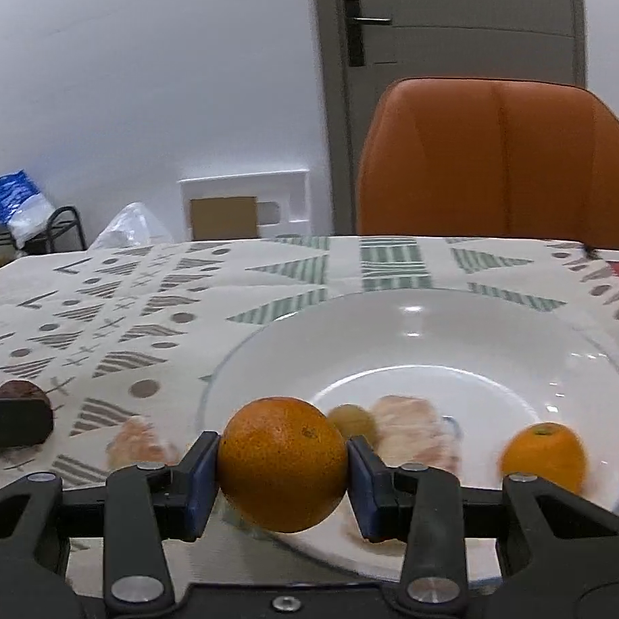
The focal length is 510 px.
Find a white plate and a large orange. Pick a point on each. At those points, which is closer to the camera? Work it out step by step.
White plate: at (499, 366), depth ~ 26.6 cm
Large orange: at (281, 467), depth ~ 11.4 cm
Depths: 11.4 < 26.6
Closer to the camera: large orange
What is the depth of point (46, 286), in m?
0.48
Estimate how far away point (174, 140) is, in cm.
166.4
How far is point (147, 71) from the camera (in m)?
1.55
